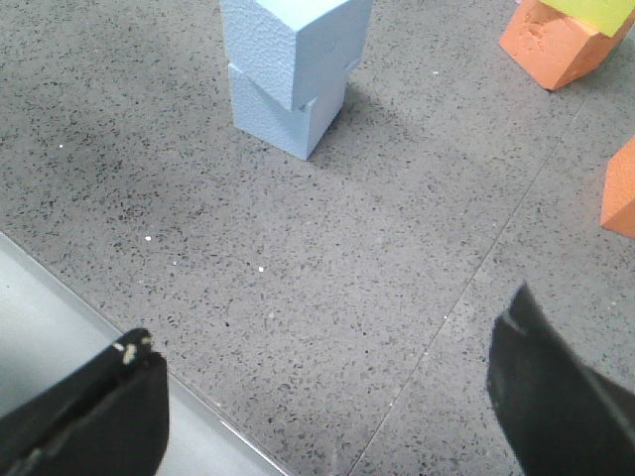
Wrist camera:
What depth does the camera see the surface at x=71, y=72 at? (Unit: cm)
36.4 centimeters
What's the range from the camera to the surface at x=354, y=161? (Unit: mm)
349 millimeters
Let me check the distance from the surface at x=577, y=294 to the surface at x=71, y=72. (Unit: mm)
385 millimeters
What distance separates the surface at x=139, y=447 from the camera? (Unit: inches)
4.1 inches
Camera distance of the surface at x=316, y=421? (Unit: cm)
26.7 centimeters
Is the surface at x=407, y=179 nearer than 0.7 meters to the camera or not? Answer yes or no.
yes
